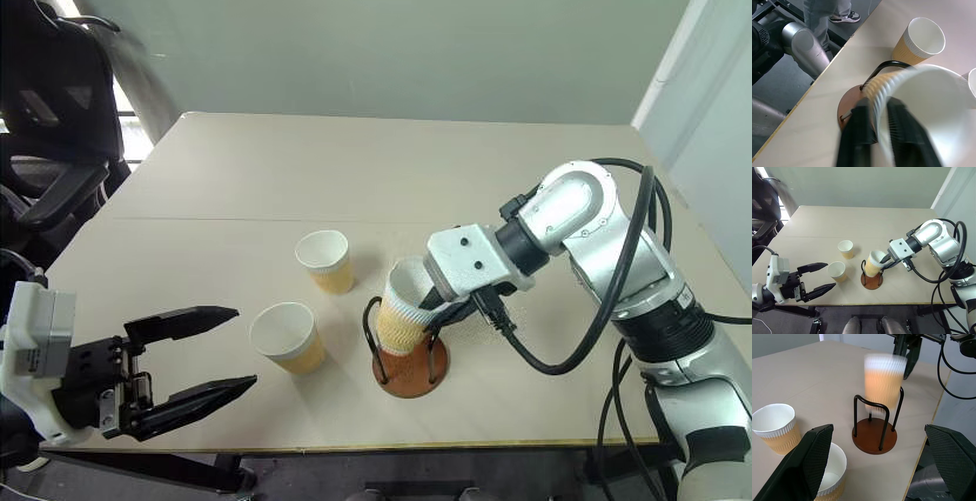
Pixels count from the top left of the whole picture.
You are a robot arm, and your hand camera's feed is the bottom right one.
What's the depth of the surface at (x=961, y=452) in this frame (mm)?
Roughly 66 millimeters from the viewpoint.
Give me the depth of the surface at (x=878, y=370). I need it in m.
Somewhere near 0.206 meters.
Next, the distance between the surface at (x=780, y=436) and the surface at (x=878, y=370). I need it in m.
Close to 0.189 meters.
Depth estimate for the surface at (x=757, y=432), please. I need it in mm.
It's 207 millimeters away.
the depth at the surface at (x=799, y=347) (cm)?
Roughly 79.5 centimeters from the viewpoint.
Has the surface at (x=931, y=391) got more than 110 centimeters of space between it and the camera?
No.
